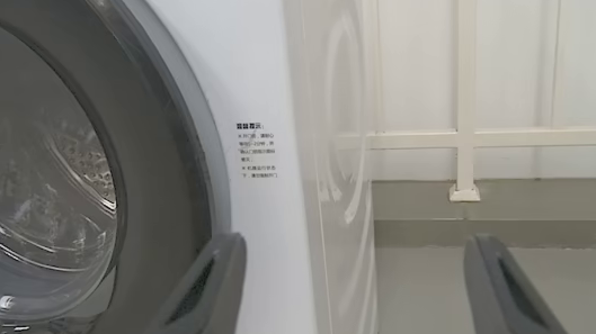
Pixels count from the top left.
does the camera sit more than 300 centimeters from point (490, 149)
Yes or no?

no

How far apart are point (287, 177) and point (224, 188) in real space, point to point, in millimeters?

Roughly 50 millimeters.

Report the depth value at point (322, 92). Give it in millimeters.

499 millimeters, roughly.

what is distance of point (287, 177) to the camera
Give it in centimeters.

Its depth is about 43.5 centimeters.

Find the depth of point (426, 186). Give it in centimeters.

Somewhere near 130.2 centimeters.

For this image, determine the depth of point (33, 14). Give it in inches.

About 16.0 inches.

